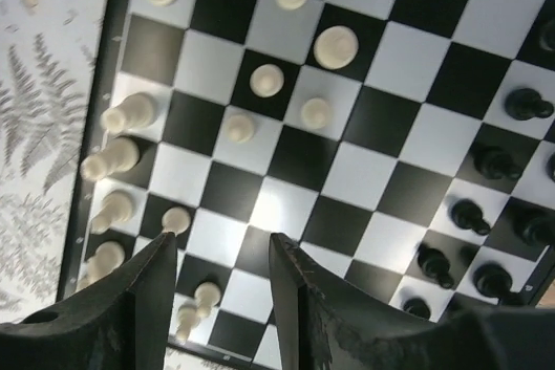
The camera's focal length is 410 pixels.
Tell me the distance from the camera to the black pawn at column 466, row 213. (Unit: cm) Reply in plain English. The distance from the camera to the black pawn at column 466, row 213 is 22.0 centimetres.
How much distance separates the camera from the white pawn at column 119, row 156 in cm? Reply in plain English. The range from the camera to the white pawn at column 119, row 156 is 22.5 centimetres.
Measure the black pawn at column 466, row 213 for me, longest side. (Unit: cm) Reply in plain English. The longest visible dimension of the black pawn at column 466, row 213 is 2.3 centimetres.
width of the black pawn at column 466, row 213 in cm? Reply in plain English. A grasp on the black pawn at column 466, row 213 requires a jaw opening of about 1.4 centimetres.
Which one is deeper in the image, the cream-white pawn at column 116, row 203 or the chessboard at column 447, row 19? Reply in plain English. Looking at the chessboard at column 447, row 19 and the cream-white pawn at column 116, row 203, the one further back is the cream-white pawn.
